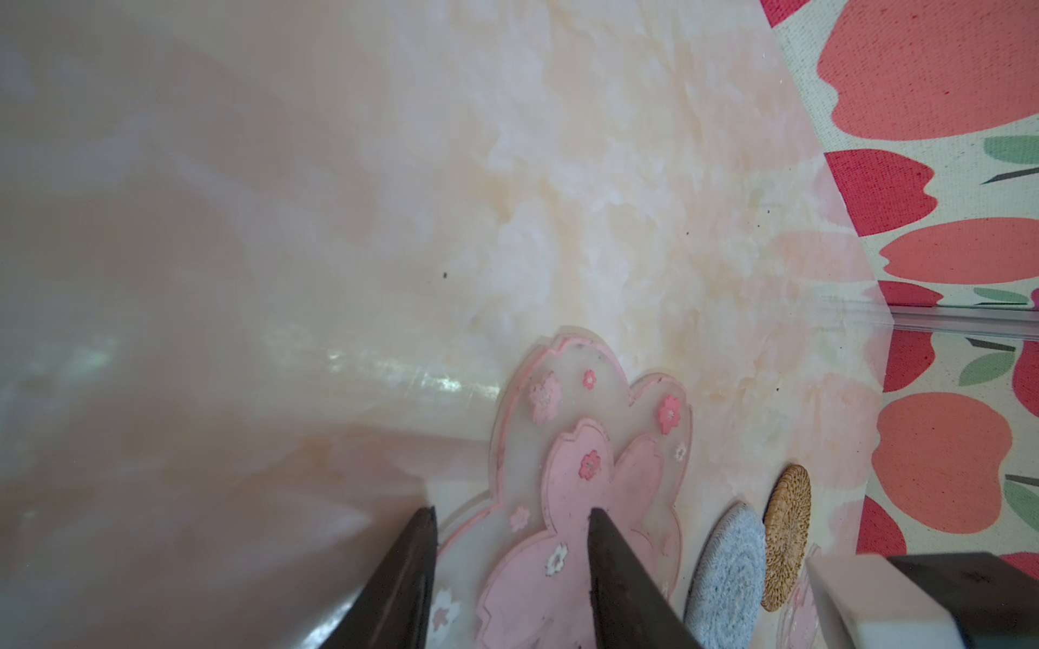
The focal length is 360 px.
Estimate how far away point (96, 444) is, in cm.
6.0
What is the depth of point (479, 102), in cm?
9.7
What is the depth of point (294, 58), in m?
0.071
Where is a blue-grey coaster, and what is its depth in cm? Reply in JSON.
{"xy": [727, 589], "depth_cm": 21.9}
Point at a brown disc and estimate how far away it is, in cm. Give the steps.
Pixel: (788, 515)
Edges: (773, 610), (794, 464)
Apparent size = √((794 − 773)² + (610 − 464)²) = 148 px
Actual size ≈ 11.0 cm
Depth = focal length × actual size / apparent size = 360 × 11.0 / 148 = 26.8 cm
